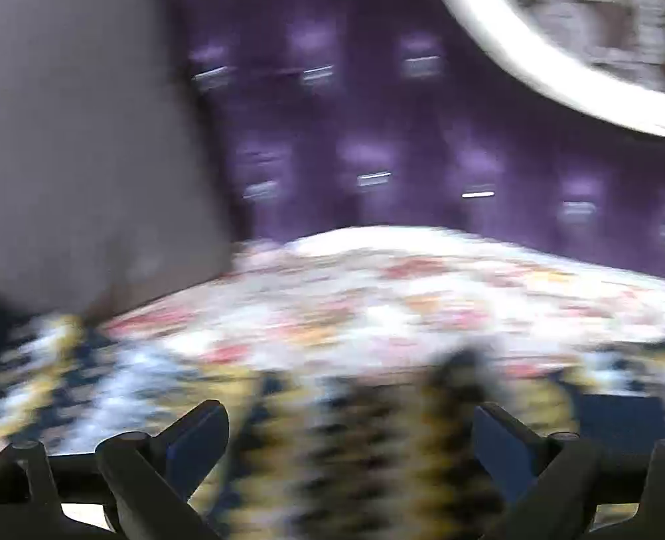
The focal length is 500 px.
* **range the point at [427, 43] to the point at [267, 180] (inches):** 7.6
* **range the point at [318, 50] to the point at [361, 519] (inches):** 14.7
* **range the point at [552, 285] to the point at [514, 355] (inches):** 3.8
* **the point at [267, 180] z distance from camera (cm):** 45.7
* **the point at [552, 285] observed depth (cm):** 34.8
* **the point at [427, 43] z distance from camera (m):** 0.395
